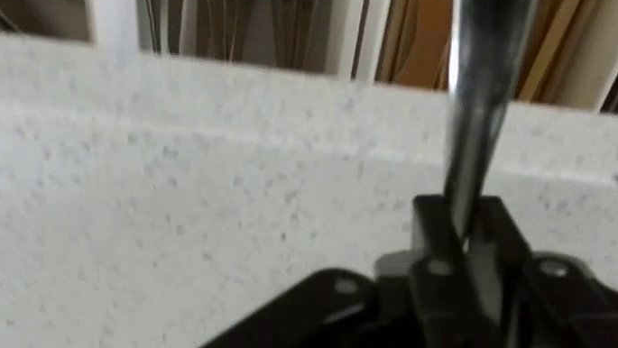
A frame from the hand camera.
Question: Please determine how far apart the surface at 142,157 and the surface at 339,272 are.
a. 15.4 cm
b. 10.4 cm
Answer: b.

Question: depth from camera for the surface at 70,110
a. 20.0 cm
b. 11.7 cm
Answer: a.

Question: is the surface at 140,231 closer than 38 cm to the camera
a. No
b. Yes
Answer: b.

